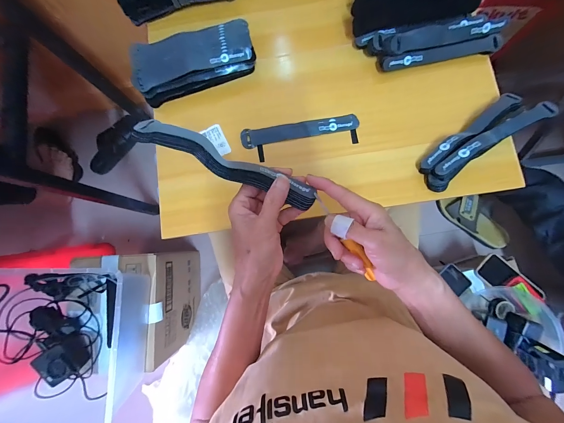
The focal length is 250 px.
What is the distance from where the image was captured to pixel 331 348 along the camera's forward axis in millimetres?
243

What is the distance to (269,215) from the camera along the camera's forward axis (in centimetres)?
24.2

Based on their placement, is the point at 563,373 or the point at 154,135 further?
the point at 563,373

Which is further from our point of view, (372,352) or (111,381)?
(111,381)

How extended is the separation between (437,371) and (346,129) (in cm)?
34.9

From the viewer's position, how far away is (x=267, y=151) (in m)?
0.429

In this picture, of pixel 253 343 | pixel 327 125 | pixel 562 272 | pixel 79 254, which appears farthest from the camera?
pixel 79 254

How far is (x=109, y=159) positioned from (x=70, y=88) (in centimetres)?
31.9

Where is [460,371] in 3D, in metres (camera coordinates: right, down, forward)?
(0.153, 0.138, 0.213)

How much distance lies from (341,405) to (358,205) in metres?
0.173

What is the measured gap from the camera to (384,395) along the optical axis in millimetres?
187

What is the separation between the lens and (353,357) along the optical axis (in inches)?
8.98

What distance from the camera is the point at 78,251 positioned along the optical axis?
37.32 inches

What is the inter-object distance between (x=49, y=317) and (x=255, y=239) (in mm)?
682

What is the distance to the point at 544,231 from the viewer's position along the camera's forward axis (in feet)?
2.143

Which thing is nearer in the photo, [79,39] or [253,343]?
[253,343]

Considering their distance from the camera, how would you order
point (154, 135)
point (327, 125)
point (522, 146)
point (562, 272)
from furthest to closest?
point (522, 146) > point (562, 272) > point (327, 125) > point (154, 135)

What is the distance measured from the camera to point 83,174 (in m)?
0.985

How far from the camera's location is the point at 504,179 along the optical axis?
407 millimetres

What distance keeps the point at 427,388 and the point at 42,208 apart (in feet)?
5.708

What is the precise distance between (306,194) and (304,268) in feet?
1.611

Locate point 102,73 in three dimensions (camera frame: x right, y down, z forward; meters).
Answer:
(-0.544, -0.421, 0.753)

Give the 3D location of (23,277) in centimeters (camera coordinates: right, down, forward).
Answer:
(-58.3, 14.9, 56.0)
